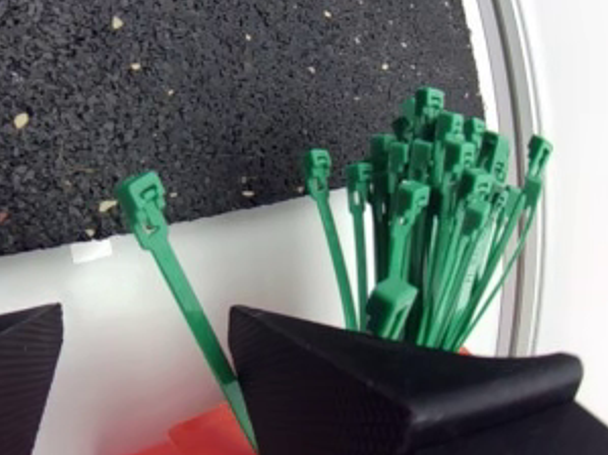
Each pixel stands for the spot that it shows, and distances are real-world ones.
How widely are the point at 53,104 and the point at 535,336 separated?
49.7 cm

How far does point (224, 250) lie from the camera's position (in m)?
0.18

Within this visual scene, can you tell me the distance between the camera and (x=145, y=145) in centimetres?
14.3

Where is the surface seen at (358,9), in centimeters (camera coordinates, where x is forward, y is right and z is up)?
(22.5, 3.5, 11.2)

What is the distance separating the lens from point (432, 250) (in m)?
0.13

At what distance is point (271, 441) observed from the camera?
9.8 centimetres

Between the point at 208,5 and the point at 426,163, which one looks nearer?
the point at 426,163

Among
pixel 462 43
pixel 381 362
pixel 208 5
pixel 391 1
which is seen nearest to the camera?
pixel 381 362

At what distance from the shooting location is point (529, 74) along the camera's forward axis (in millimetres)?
391

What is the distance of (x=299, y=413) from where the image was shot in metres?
0.09

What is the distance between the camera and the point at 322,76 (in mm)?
204

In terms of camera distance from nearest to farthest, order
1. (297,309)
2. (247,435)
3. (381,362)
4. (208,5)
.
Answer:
1. (381,362)
2. (247,435)
3. (208,5)
4. (297,309)

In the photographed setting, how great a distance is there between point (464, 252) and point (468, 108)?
0.22 meters

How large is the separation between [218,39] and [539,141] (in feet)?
0.39

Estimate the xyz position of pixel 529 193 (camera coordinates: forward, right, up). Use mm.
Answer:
(128, 69, 8)

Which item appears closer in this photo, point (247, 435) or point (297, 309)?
point (247, 435)

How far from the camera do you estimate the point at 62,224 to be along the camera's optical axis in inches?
4.89

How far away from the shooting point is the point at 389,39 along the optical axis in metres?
0.25

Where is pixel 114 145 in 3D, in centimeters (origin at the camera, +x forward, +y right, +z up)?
(13.5, -5.9, 2.6)

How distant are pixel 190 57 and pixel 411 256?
0.10 m

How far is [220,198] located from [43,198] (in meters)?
0.07

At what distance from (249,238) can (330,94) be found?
0.08m

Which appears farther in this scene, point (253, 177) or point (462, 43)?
point (462, 43)
